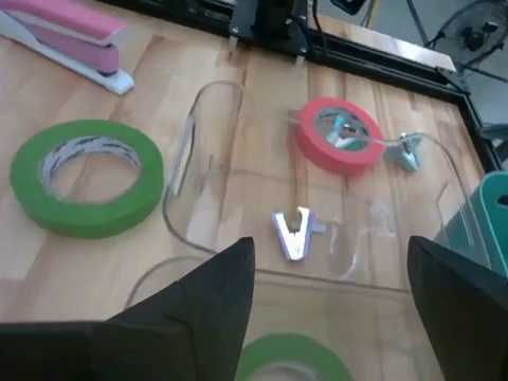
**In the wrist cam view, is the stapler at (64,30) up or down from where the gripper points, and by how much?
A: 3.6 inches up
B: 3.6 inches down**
A

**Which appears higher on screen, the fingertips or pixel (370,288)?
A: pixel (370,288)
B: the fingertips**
B

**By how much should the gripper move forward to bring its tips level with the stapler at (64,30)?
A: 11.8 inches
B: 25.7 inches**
A

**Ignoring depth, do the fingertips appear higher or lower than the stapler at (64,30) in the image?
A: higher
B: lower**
B

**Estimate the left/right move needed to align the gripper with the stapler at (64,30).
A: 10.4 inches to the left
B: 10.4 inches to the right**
A

